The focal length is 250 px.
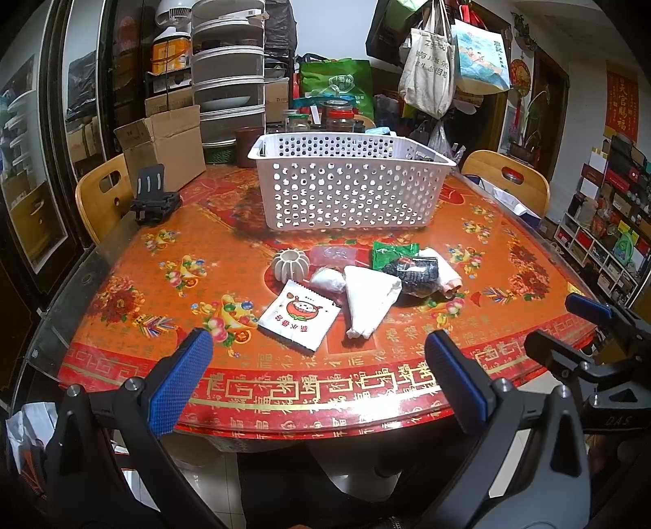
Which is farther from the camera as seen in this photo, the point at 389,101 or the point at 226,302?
the point at 389,101

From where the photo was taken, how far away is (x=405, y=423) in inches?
6.51

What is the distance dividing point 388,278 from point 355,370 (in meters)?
0.10

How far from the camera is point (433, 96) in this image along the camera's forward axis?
79.7 centimetres

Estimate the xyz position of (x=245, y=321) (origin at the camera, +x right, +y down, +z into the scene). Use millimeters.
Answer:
(-76, 66, 245)

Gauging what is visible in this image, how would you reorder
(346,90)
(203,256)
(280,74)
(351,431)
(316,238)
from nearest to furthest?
(351,431) → (203,256) → (316,238) → (280,74) → (346,90)

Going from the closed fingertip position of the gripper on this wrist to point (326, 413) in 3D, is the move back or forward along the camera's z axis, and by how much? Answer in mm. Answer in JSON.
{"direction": "forward", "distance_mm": 42}

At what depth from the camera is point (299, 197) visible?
326 mm

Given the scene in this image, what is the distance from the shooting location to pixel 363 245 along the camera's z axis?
1.177 feet

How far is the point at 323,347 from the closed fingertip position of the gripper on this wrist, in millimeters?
107

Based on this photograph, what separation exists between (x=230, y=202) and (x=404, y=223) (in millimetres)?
326

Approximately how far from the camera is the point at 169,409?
0.06 meters

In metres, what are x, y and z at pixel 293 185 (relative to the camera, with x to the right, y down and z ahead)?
(-0.034, -0.094, 0.318)

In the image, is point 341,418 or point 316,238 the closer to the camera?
point 341,418

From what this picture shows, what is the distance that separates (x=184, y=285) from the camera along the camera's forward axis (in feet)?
0.92

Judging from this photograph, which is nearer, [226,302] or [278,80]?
[226,302]

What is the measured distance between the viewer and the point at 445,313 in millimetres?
256

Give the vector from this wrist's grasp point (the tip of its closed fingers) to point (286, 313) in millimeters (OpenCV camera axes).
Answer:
(-32, 21, 111)

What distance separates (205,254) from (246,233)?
0.07m

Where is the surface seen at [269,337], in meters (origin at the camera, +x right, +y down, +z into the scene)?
(-0.048, 0.078, 0.231)

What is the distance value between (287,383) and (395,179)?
28.2cm

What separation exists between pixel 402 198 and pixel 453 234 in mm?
132

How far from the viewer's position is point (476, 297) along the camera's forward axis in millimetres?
273

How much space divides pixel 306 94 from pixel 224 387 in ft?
3.98

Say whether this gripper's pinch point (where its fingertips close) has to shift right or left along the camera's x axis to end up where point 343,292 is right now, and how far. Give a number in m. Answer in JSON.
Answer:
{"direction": "right", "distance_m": 0.028}

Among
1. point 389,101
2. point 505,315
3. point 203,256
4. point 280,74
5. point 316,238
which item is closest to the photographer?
point 505,315

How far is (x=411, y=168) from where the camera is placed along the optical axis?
315 millimetres
